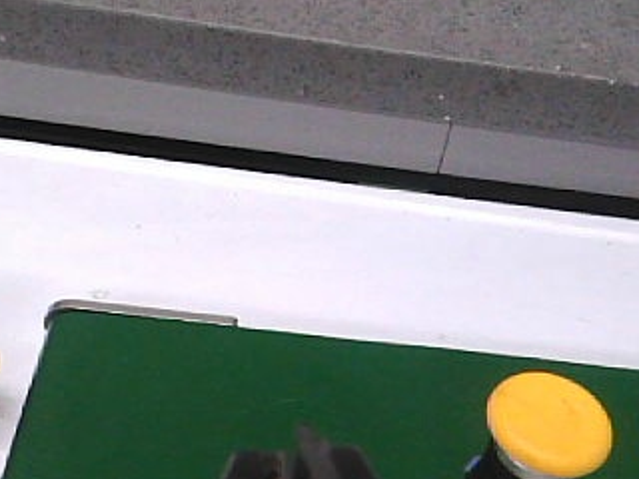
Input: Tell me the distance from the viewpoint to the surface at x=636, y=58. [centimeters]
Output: Around 55.5 cm.
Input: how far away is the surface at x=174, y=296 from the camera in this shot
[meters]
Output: Close to 0.512 m.
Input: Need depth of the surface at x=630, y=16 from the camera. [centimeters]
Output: The surface at x=630, y=16 sits about 58.9 cm away.
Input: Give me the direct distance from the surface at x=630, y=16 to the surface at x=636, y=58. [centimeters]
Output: Just about 4.6 cm.
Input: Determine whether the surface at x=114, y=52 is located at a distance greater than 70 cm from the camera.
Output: No
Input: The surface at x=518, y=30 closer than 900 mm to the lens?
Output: Yes
